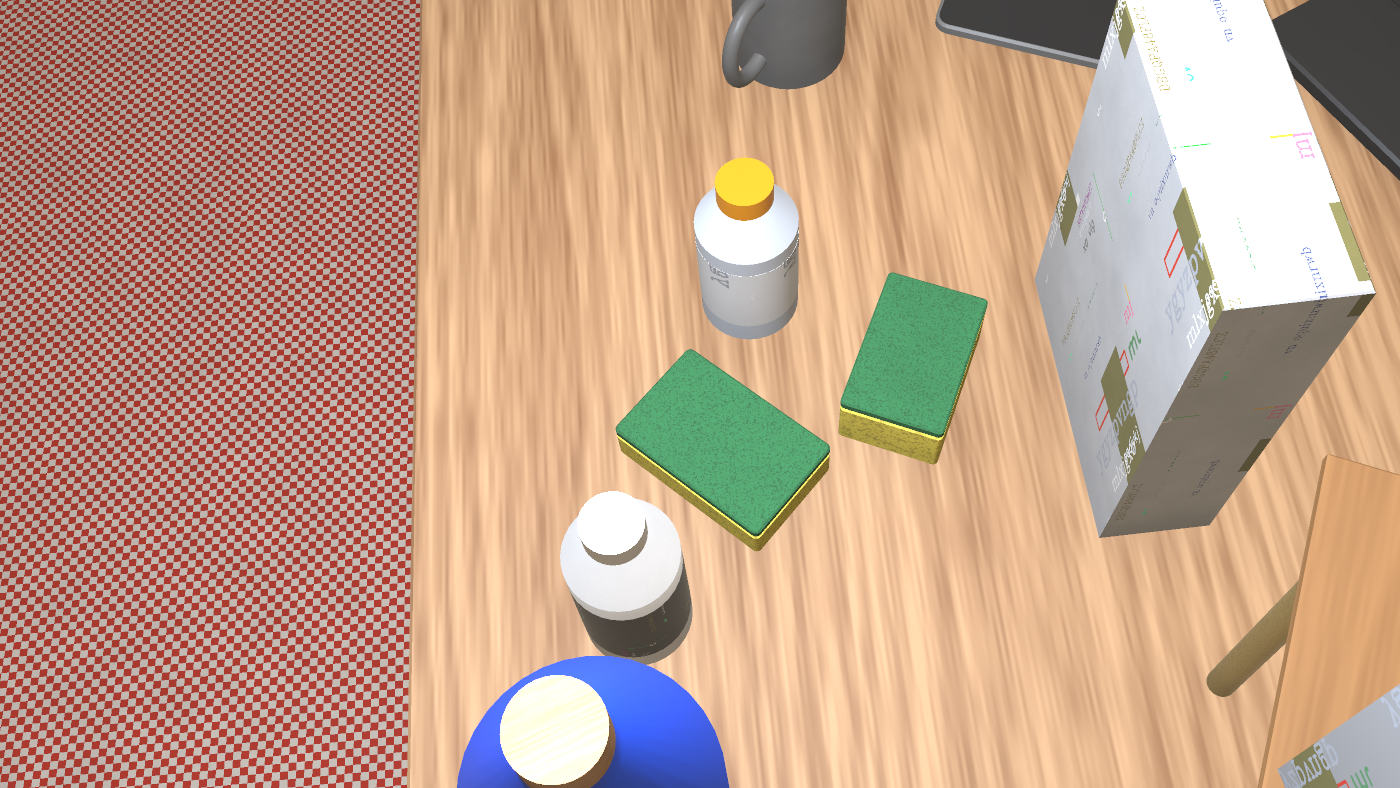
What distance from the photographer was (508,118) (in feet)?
2.851

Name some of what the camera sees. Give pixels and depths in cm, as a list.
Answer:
- sponge [911, 367]: 72.6 cm
- mug [784, 42]: 82.9 cm

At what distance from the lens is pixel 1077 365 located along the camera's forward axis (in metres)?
0.722

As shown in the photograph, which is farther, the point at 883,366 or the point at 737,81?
the point at 737,81

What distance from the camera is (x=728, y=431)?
28.68 inches

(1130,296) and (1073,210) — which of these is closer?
(1130,296)

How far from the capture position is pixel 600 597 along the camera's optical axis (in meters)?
0.623

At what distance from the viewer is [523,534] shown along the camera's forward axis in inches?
29.08

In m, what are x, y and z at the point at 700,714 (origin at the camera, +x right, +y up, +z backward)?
(0.000, -0.105, -0.451)

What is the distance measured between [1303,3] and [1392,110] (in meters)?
0.093

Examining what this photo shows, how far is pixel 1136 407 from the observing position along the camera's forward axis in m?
0.630

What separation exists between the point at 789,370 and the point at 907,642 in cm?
16.7

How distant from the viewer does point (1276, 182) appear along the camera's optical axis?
538mm

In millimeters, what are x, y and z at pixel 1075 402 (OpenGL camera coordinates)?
(200, -5, -734)

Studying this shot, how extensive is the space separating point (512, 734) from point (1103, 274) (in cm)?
40.1

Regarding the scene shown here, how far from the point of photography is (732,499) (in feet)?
2.331

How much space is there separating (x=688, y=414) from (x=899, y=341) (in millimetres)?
119

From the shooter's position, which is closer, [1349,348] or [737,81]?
[1349,348]
